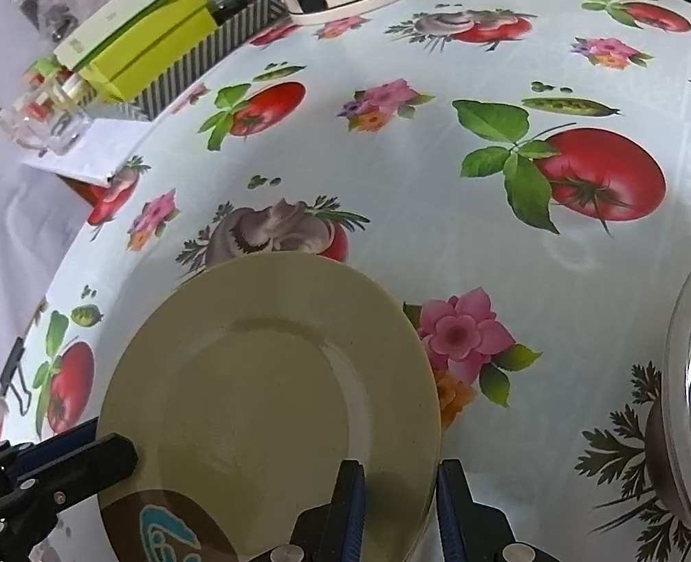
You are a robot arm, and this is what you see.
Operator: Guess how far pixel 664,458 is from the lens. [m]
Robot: about 0.106 metres
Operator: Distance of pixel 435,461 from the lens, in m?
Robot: about 0.113 metres
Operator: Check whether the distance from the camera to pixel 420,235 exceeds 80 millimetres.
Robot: yes
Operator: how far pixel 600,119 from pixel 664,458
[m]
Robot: about 0.181 metres
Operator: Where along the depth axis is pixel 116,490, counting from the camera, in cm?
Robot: about 14.7 centimetres
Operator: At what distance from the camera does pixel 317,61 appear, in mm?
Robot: about 333 millimetres
